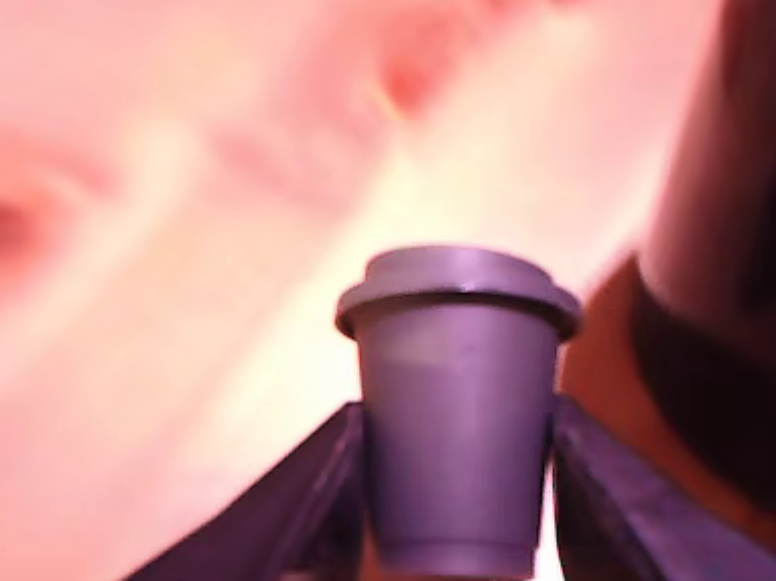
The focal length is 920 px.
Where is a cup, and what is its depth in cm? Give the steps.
Pixel: (458, 330)
Opposite edges: (445, 576), (462, 245)
Size in the image = √((462 - 445)² + (576 - 245)²) = 331 px
True size ≈ 4.1 cm
Depth = focal length × true size / size in the image = 920 × 4.1 / 331 = 11.4 cm
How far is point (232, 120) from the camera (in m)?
0.211
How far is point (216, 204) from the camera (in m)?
0.198
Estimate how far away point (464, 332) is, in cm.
11.9
